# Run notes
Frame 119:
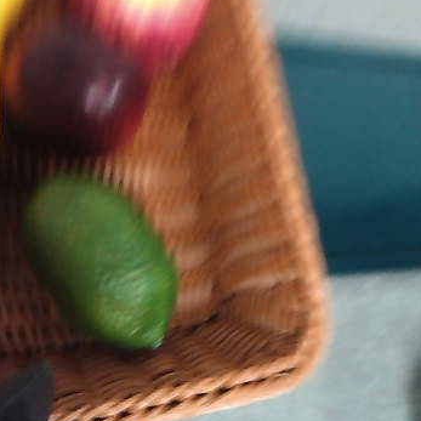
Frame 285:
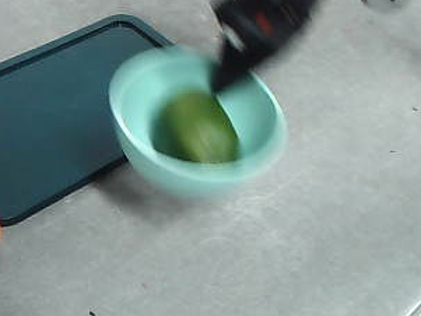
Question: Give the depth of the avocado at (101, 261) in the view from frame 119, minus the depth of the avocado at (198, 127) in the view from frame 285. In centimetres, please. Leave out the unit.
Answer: -25.0

